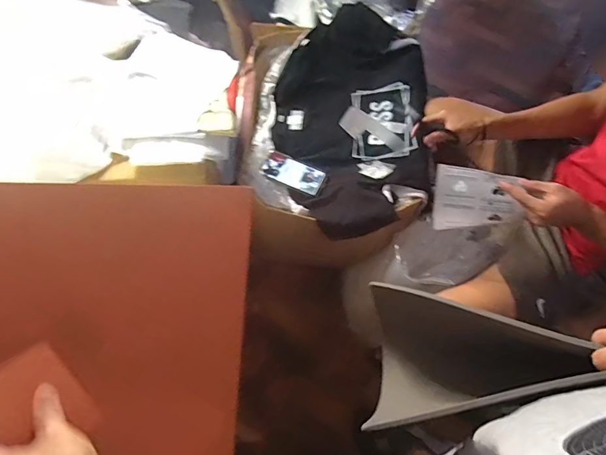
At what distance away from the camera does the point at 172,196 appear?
0.509 meters

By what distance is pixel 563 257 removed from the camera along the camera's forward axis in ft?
2.712

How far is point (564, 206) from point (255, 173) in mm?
692

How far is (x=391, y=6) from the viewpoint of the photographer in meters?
1.383

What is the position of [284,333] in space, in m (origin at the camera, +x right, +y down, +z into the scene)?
(-0.063, 0.358, 1.329)

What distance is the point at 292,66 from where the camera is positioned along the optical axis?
1.170 m

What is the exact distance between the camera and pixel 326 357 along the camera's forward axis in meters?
1.323

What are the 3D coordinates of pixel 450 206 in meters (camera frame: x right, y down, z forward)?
(0.300, -0.043, 0.793)

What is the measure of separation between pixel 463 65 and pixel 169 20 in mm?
1313

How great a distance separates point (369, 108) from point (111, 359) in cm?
96.8

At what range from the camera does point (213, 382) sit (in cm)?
44.9

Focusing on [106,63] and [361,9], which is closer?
[106,63]

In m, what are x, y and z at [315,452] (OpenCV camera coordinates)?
(0.038, 0.677, 1.181)

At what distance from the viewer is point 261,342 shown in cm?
129.9

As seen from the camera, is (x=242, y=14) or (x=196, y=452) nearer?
(x=196, y=452)

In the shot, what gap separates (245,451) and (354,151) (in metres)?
0.908

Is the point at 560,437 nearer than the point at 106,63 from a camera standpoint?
Yes

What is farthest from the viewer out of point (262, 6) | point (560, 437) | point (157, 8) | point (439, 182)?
point (262, 6)

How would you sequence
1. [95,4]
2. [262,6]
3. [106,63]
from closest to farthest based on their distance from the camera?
1. [106,63]
2. [95,4]
3. [262,6]

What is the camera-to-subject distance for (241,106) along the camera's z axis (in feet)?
3.733

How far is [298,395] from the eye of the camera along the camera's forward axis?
4.130ft

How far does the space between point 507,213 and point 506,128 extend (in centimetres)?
28.1

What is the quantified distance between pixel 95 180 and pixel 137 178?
9.3 centimetres
